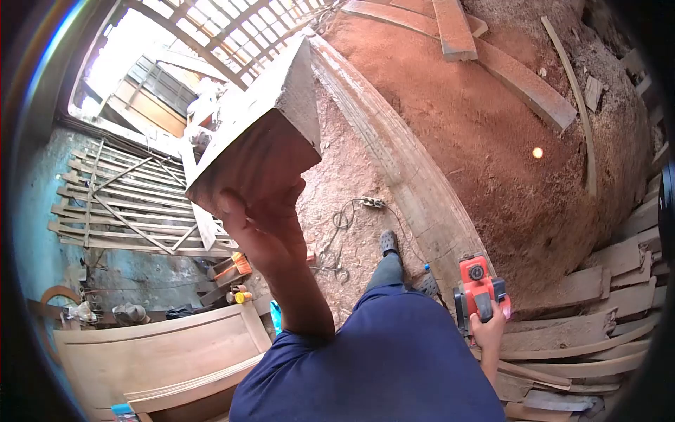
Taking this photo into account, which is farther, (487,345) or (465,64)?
(465,64)

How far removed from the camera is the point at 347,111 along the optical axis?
2.798ft

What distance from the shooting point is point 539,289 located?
2.409 feet

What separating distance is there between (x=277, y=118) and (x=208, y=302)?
7.044ft

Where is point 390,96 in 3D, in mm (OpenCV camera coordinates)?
(217, -550, 918)

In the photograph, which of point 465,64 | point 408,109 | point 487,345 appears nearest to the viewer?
point 487,345

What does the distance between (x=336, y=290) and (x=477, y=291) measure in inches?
50.17

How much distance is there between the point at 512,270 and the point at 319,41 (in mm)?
1749

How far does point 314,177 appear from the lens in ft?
5.847

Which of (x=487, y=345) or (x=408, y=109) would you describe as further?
(x=408, y=109)

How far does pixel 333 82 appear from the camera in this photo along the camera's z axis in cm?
91.7

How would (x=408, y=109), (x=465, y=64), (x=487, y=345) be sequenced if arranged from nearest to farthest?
1. (x=487, y=345)
2. (x=465, y=64)
3. (x=408, y=109)

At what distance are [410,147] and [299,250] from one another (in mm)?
590

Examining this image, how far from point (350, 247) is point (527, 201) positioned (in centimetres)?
122.2

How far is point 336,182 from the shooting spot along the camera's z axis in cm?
169.1

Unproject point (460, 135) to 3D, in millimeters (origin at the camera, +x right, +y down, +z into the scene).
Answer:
(442, -289, 709)

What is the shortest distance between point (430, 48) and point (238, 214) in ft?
3.153

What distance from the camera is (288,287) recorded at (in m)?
0.249

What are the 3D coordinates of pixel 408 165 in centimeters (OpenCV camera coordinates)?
(20.9, -15.1, 69.0)

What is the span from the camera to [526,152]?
0.555 m

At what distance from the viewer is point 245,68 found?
1.816 m

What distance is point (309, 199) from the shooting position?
1767 mm
